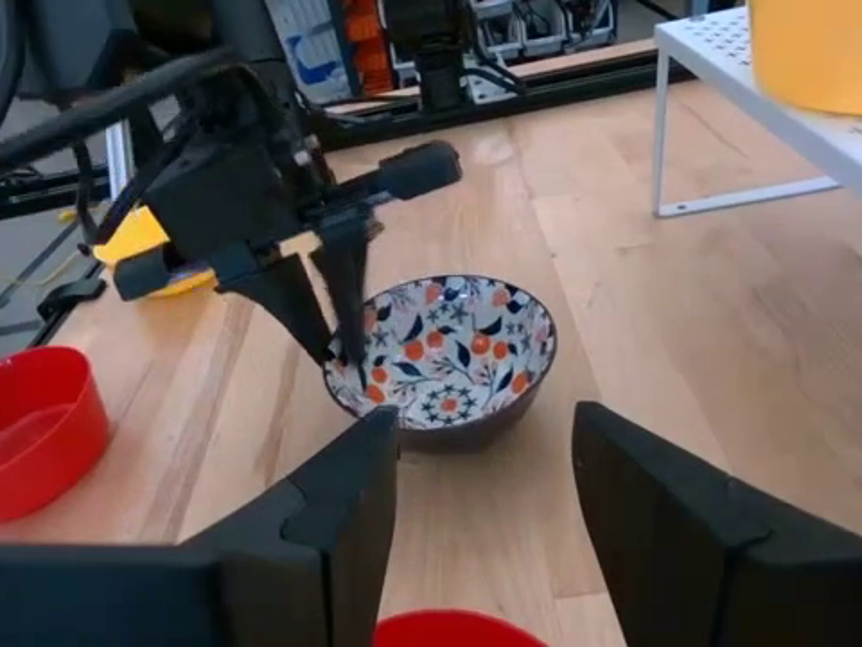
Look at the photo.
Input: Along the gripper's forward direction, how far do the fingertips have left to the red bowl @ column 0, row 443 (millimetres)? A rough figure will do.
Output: 238
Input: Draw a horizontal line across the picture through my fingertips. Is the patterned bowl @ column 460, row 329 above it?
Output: yes
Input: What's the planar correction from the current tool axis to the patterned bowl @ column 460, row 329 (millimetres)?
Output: right: 10, then down: 66
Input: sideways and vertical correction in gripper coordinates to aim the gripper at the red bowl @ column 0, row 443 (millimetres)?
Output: left: 294, then down: 152
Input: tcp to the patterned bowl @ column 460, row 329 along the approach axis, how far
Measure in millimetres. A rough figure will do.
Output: 225
